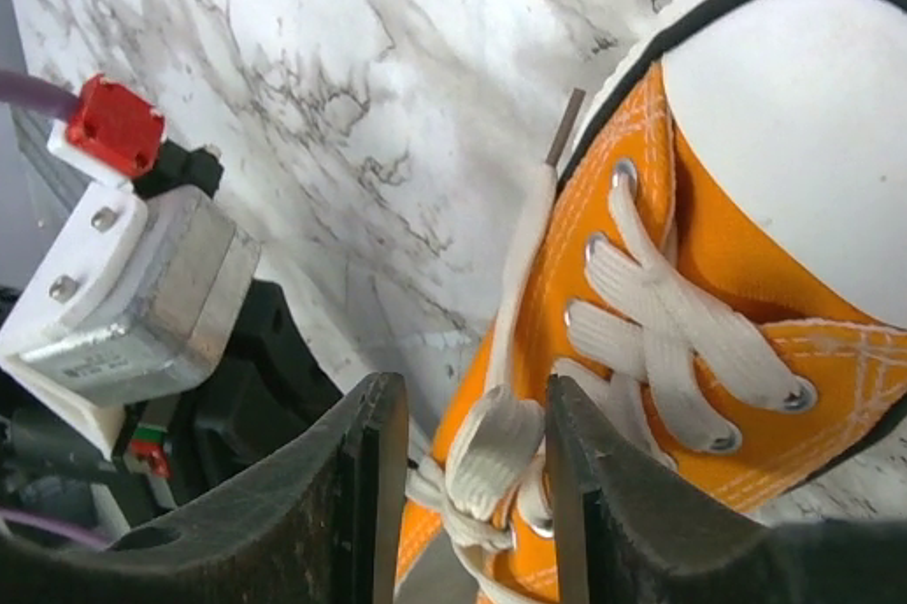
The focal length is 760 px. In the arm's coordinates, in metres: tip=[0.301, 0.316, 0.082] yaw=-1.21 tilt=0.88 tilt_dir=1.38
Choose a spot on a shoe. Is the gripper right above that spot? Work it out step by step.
Shoe: pixel (809, 236)
Spot straight below the gripper: (497, 376)
Gap right in the image ~ 0.051 m
Gap up in the image ~ 0.041 m
Image right, in the arm's axes = (cos(yaw), sin(yaw)) = (cos(-1.21), sin(-1.21)) = (0.353, -0.936)
Image up, in the arm's axes = (-sin(yaw), cos(yaw)) = (0.936, 0.353)
Move = gap right * image right + gap up * image up = 0.051 * (0.353, -0.936) + 0.041 * (0.936, 0.353) = (0.056, -0.033) m
Goal = tip + move = (0.301, 0.316) + (0.056, -0.033) = (0.357, 0.283) m
Distance to move = sqrt(0.056**2 + (-0.033)**2) = 0.065 m
Lined up (within 0.02 m)? 0.065 >= 0.02, so no
